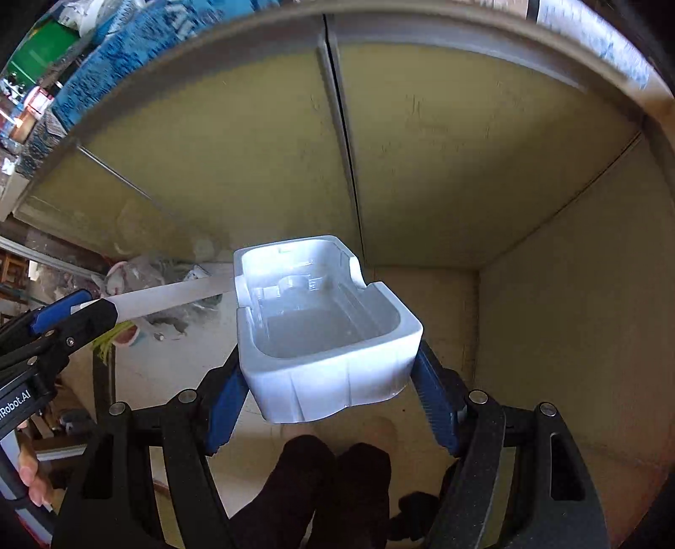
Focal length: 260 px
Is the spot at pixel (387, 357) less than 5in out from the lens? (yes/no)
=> yes
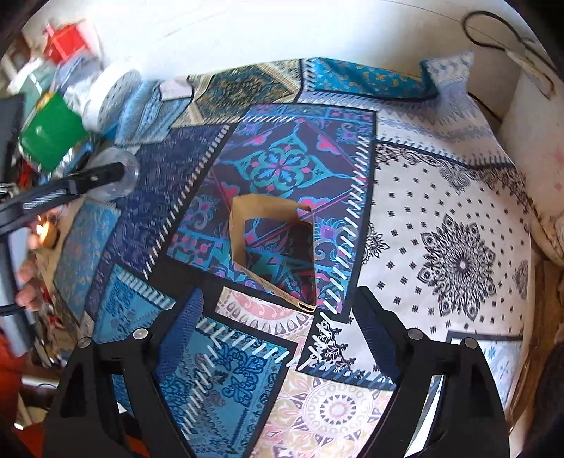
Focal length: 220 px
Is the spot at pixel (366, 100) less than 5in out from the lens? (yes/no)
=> no
